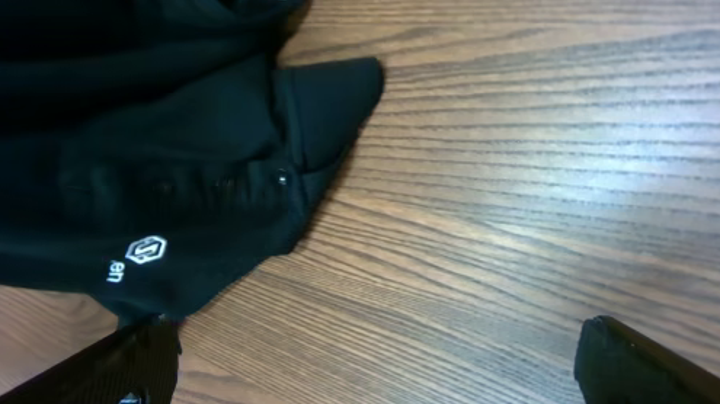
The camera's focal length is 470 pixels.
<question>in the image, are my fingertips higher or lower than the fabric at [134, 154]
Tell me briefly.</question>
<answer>In the image, the fingertips appear lower than the fabric at [134, 154].</answer>
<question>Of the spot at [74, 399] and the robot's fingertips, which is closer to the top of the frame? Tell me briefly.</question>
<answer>The robot's fingertips are nearer the top of the frame than the spot at [74, 399].</answer>
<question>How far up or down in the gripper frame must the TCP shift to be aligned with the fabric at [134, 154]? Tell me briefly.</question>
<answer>It's 5.9 centimeters down.</answer>
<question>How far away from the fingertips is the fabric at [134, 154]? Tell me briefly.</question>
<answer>About 29.6 centimeters straight-line.</answer>
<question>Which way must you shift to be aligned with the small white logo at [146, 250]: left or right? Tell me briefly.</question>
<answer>Easy: left.</answer>
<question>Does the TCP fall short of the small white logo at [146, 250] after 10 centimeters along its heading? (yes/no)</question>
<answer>yes</answer>
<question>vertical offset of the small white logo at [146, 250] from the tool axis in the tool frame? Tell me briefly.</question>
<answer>You'd move 11.8 centimeters down.</answer>
